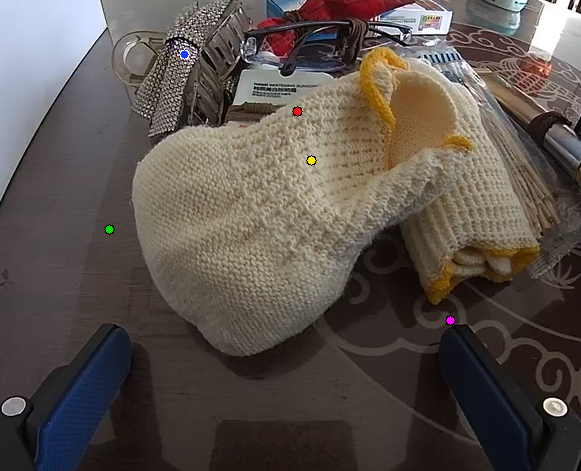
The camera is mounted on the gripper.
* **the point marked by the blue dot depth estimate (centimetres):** 13
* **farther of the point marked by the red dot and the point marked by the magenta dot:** point marked by the magenta dot
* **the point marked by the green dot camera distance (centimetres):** 14
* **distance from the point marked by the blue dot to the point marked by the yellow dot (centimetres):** 8
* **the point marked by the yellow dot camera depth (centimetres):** 9
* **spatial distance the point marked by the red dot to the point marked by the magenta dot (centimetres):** 9
